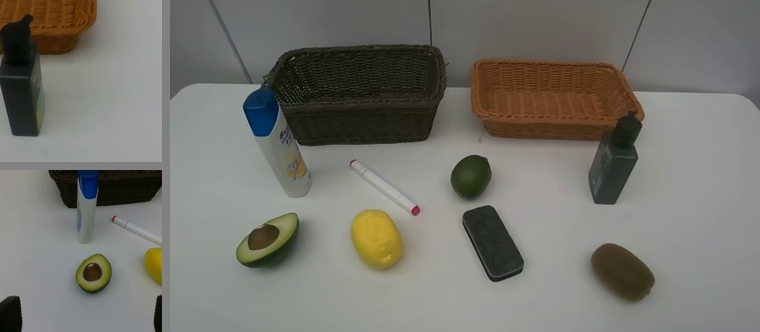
- the dark grey bottle at 21,85 distance from viewpoint: 384 millimeters
- the spot at 59,97 distance from viewpoint: 506 millimeters
- the spot at 48,84 distance from viewpoint: 524 millimeters
- the spot at 33,49 distance from viewpoint: 398 millimeters
- the spot at 94,136 distance from viewpoint: 460 millimeters
- the spot at 72,147 distance from viewpoint: 449 millimeters
- the dark grey bottle at 21,85–the spot at 72,147 distance: 110 millimeters
